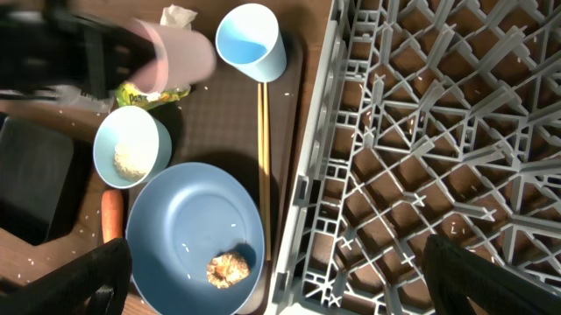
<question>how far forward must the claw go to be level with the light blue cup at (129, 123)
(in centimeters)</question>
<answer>34.3 centimeters.</answer>
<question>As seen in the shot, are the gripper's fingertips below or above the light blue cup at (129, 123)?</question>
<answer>Below.</answer>
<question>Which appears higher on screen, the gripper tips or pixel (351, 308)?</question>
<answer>The gripper tips.</answer>
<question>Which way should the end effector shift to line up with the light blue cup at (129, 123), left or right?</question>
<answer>Left.</answer>
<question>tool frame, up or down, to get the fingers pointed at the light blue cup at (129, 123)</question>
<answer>Down.</answer>
